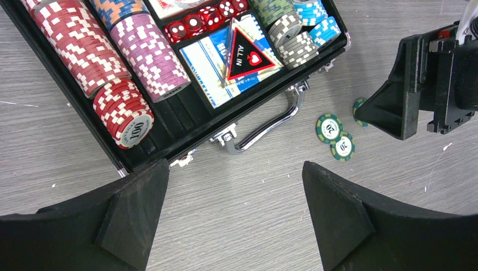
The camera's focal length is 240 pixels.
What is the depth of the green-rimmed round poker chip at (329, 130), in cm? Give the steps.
Real span ≈ 3.9 cm
Opposite edges: (329, 113), (329, 143)
Span in pixels = 143 − 113 = 30 px
Depth = focal length × real span / span in pixels = 240 × 3.9 / 30 = 31.2 cm
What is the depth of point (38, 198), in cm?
20.8
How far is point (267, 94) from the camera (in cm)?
25.4
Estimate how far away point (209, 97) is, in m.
0.237
